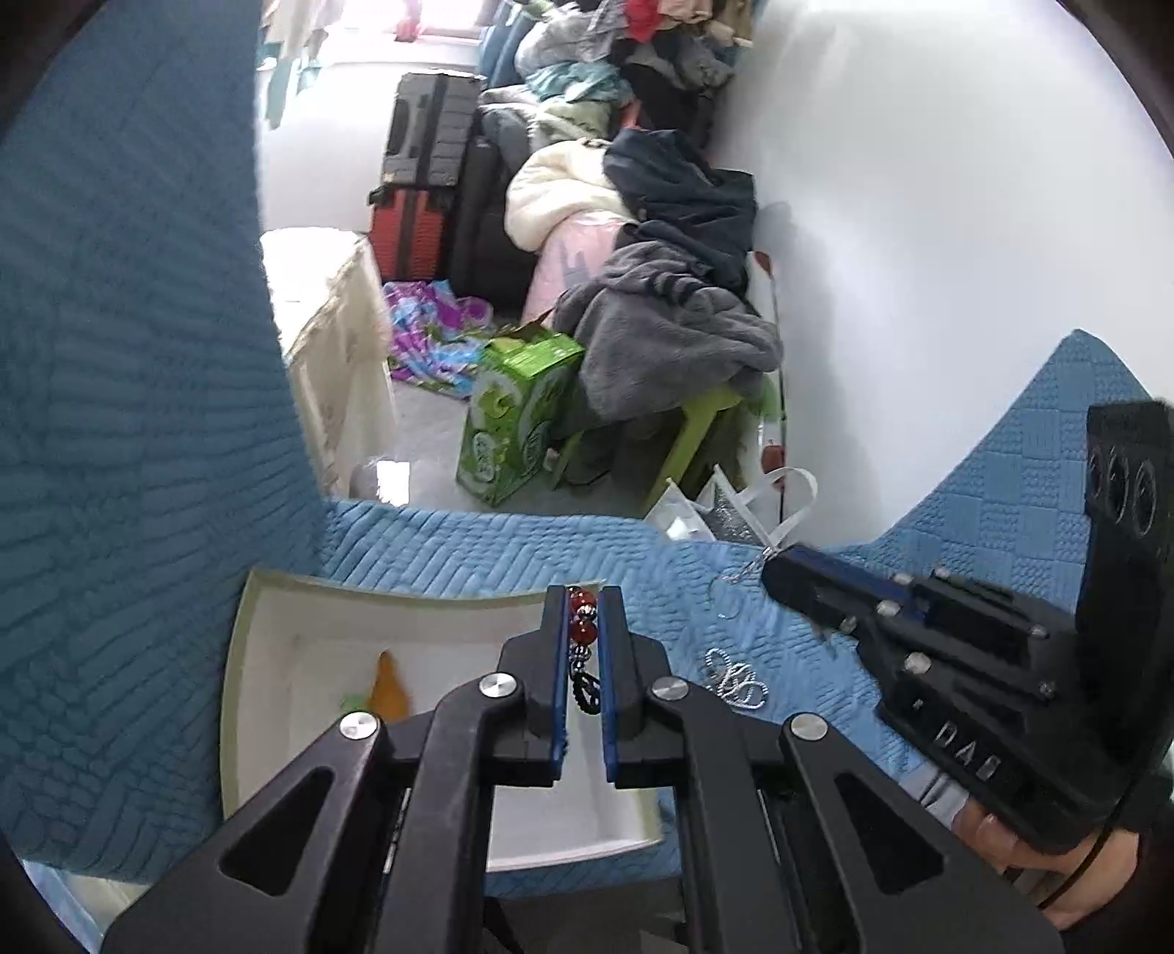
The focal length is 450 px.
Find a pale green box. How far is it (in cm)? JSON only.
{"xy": [527, 369], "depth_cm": 74.6}
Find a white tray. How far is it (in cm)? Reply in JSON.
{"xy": [307, 641], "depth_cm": 30.2}
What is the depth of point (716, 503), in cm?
79.9
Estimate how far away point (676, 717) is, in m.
0.070
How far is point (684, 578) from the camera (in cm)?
45.3
